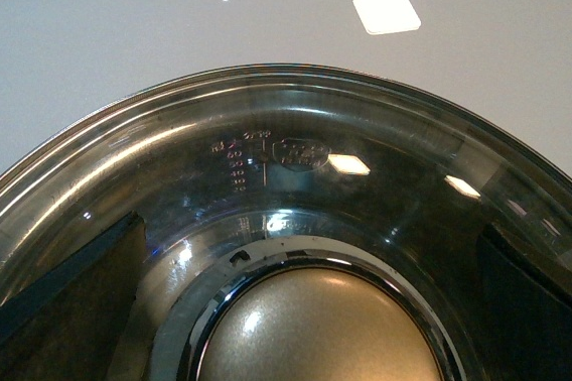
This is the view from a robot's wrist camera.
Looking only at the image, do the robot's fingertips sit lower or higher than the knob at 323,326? higher
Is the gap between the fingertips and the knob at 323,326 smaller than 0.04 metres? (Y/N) Y
